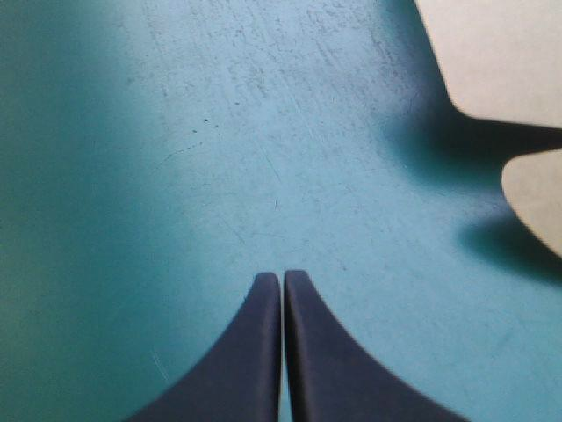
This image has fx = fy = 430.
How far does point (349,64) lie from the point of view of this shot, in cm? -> 37.3 cm.
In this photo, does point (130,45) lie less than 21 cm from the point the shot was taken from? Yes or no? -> No.
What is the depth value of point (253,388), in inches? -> 2.6 in.
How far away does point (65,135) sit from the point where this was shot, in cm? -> 31.6 cm.
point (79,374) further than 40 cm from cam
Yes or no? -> No.
